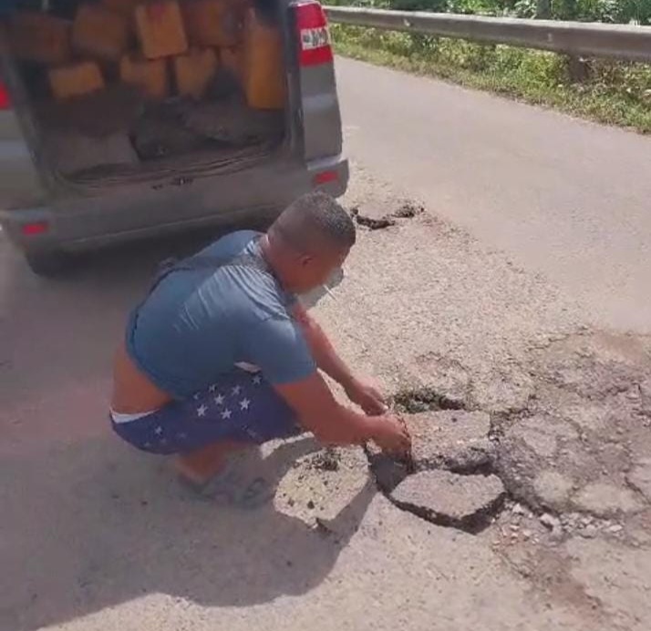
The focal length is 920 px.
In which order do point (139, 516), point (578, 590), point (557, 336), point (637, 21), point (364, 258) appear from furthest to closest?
point (637, 21), point (364, 258), point (557, 336), point (139, 516), point (578, 590)

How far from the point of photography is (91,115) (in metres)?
4.91

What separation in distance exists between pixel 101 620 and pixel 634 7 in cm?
1105

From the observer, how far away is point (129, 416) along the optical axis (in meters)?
2.90

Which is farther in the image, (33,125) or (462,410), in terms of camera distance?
(33,125)

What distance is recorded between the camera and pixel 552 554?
8.73ft

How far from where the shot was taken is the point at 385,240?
4.99m

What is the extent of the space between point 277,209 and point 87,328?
108cm

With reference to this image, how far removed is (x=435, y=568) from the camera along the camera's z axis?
104 inches

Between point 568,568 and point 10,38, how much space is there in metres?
3.36

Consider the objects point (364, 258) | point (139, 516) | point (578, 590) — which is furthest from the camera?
point (364, 258)

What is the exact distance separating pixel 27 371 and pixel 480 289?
6.78 ft

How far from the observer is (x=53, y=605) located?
2.67 m

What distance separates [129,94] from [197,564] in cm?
309

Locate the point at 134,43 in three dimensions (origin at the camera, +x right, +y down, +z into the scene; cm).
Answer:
(-103, -147, 497)

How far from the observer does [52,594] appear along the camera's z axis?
2711 millimetres

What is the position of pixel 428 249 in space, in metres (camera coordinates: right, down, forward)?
(0.53, -0.34, 4.80)

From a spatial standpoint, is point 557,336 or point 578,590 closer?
point 578,590

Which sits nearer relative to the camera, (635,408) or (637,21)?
(635,408)

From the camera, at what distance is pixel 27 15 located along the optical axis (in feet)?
15.4

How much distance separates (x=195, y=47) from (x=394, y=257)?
1559 millimetres

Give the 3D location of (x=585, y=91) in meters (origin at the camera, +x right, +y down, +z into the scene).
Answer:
(2.24, -1.93, 7.92)

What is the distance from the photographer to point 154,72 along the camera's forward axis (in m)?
4.99
